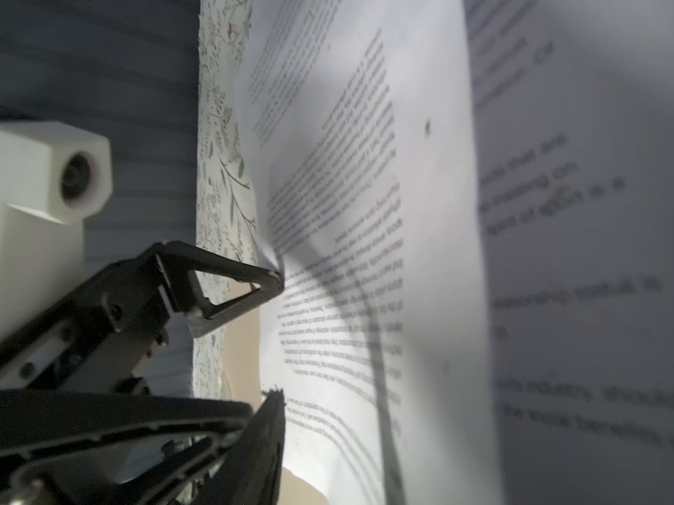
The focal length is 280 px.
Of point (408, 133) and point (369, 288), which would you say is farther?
point (369, 288)

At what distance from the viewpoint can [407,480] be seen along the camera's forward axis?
0.265 feet

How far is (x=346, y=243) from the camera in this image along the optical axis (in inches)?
5.08

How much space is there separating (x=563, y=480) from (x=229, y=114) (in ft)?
1.118

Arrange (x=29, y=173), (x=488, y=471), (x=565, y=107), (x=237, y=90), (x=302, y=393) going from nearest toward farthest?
(x=565, y=107)
(x=488, y=471)
(x=29, y=173)
(x=302, y=393)
(x=237, y=90)

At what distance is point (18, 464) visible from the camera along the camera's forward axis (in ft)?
0.273

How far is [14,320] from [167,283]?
0.077 m

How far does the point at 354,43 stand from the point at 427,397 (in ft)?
0.421

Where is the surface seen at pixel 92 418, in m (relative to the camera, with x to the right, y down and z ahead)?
(-0.077, 0.049, 0.092)

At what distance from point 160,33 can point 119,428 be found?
1.804 feet

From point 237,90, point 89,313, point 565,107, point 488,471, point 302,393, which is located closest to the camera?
point 565,107

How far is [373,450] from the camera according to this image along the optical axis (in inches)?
4.85

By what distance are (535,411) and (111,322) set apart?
0.578 feet

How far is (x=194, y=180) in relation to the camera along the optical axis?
0.541 meters

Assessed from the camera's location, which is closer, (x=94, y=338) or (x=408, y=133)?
(x=408, y=133)

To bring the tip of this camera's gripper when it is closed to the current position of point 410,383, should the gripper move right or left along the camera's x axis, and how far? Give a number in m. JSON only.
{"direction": "right", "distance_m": 0.026}

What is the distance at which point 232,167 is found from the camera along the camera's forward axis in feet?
0.968

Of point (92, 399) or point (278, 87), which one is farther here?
point (278, 87)

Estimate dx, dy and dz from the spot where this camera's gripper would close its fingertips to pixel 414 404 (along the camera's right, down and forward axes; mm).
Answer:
(27, 3, 7)

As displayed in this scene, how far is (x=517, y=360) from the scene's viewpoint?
0.237 ft

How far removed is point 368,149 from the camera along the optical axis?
0.108 meters

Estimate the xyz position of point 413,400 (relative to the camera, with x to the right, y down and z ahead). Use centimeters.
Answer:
(2.8, 5.0, 10.3)

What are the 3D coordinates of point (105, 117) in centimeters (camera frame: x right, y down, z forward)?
(-35.8, -19.6, 44.2)

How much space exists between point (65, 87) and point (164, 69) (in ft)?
0.436

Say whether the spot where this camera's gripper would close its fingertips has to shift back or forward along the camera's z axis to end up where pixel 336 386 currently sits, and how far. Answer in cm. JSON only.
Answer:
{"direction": "forward", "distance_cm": 5.0}

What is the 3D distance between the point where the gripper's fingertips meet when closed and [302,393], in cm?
9.0

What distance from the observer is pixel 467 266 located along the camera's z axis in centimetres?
8.2
